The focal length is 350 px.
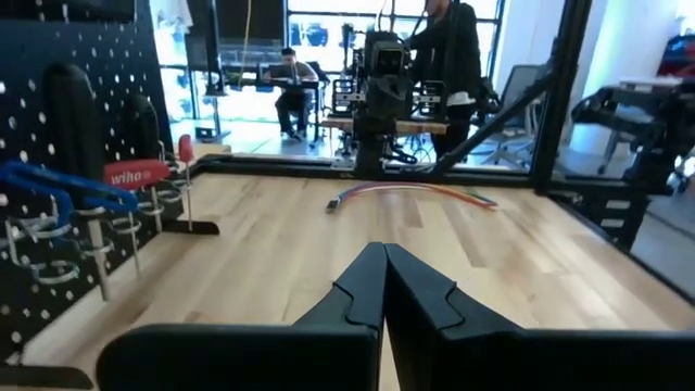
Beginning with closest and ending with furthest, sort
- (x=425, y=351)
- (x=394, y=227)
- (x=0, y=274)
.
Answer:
(x=425, y=351)
(x=0, y=274)
(x=394, y=227)

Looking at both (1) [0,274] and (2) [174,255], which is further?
(2) [174,255]

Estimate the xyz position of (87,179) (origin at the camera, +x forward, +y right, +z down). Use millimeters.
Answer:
(277, -210, -16)

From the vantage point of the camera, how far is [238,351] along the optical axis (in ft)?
0.114

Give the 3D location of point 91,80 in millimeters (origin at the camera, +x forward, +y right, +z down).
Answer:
(335, -250, -115)

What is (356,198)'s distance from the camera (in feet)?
1.856

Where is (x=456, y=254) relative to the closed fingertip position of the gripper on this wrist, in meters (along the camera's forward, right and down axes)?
(0.311, 0.117, 0.046)

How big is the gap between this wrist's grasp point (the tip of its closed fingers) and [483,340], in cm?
6.6

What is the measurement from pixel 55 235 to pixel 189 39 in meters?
3.384

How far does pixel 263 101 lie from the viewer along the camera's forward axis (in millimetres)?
3437

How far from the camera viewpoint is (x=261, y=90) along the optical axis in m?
3.399

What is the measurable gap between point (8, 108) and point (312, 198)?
363mm

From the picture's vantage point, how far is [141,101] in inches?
15.69

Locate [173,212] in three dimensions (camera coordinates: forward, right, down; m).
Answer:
(0.475, -0.241, 0.016)

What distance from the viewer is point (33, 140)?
28.1 centimetres

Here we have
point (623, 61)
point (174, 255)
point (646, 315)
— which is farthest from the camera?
point (623, 61)

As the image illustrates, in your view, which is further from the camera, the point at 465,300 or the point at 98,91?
the point at 98,91

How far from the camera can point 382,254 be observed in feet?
0.311

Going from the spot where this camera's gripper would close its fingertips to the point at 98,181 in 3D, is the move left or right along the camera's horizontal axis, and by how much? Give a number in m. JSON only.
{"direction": "left", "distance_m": 0.218}

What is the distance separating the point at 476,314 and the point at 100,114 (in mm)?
409

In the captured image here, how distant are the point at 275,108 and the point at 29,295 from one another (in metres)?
3.319

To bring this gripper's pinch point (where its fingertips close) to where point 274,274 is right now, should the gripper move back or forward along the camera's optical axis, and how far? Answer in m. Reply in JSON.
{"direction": "forward", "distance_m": 0.264}

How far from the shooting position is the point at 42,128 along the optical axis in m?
0.289

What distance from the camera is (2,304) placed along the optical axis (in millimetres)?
263

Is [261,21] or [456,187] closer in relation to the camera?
[456,187]

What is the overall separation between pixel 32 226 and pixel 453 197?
1.722 feet

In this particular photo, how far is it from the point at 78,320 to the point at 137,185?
0.136m
